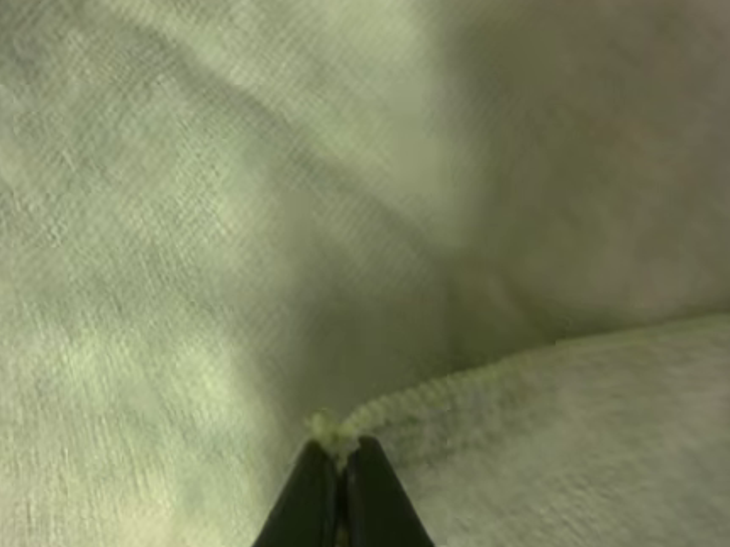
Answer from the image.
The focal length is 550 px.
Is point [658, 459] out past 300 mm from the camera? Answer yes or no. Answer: No.
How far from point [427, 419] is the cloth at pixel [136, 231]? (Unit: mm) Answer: 81 mm.
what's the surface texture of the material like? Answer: It has a fine woven or knitted texture with thin ribbed lines.
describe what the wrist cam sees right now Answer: Pale greenish fabric fills nearly the whole view, with soft folds and shadowed areas. An edge of the fabric runs from the bottom middle up toward the right side. Two dark gripper tips are at the bottom, right by the end of that edge.
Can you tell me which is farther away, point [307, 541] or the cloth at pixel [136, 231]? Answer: The cloth at pixel [136, 231].
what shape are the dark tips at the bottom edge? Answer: They are narrow wedges that taper toward the top.
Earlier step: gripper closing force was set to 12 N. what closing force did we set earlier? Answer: 12 N
